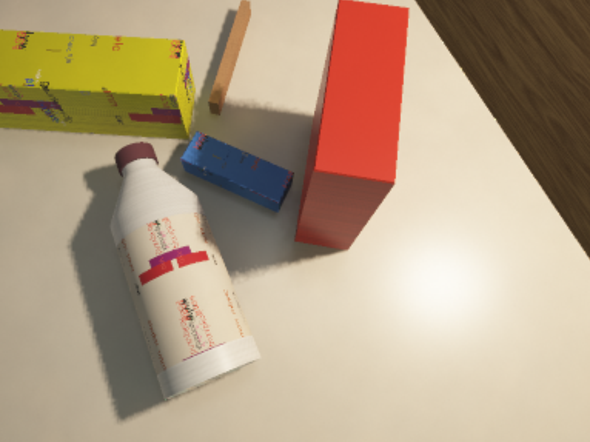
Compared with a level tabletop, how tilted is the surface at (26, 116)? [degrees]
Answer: ~90 deg
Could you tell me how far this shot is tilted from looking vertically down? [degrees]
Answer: ~18 deg
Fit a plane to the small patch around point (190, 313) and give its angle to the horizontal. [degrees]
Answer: ~4 deg
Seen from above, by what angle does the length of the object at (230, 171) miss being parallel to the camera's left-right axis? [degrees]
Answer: ~24 deg
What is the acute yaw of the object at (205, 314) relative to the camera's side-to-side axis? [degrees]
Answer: ~66 deg
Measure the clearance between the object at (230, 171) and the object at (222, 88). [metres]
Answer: ~0.031 m
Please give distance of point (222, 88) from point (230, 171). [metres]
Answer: ~0.079 m
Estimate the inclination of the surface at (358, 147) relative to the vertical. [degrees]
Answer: ~90 deg
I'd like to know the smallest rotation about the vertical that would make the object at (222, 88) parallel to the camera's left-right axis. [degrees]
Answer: ~78 deg
